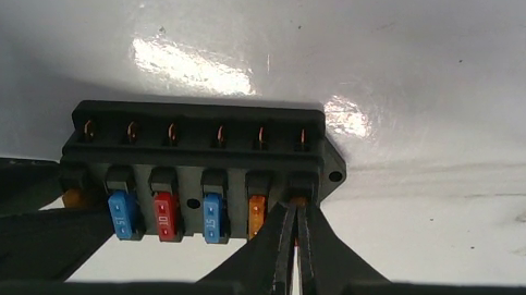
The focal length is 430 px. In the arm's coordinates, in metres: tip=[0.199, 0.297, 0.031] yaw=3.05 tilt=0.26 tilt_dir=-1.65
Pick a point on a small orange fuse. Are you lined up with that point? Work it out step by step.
Small orange fuse: at (258, 201)
Going straight down, the gripper lands at: (288, 197)
Error right in the picture: about -0.010 m
Error up in the picture: about 0.003 m
Picture right, in the arm's axes = (cos(yaw), sin(yaw)) = (cos(3.05), sin(3.05)) = (-0.996, 0.091)
Picture up, in the arm's axes = (-sin(yaw), cos(yaw)) = (-0.091, -0.996)
Move = error right * picture right + error up * picture up = -0.010 * (-0.996, 0.091) + 0.003 * (-0.091, -0.996) = (0.010, -0.004) m
Goal = tip + move = (0.199, 0.297) + (0.010, -0.004) = (0.209, 0.293) m
Distance to move = sqrt(0.010^2 + (-0.004)^2) = 0.011 m
Lined up (within 0.02 m)? 0.011 < 0.02, so yes
